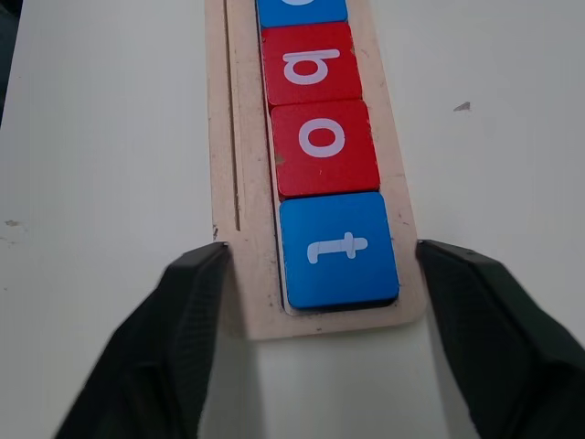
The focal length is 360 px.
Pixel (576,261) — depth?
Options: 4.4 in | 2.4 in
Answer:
4.4 in
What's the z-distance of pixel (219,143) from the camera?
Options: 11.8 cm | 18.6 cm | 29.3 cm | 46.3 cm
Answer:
11.8 cm
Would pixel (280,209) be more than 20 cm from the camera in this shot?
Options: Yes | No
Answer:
No
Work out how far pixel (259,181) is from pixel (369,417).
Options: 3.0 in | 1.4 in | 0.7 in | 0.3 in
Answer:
3.0 in
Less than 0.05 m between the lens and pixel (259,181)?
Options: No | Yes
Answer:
No
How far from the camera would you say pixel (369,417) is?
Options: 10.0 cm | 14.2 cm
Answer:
10.0 cm
